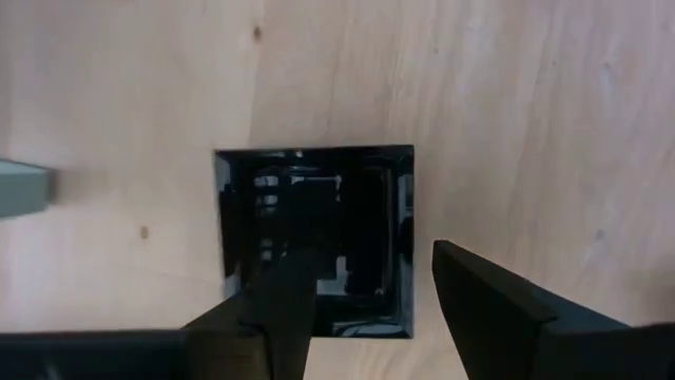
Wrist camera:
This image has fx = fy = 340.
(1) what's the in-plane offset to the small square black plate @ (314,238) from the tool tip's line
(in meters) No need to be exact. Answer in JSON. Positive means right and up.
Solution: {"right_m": -0.02, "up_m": 0.00}
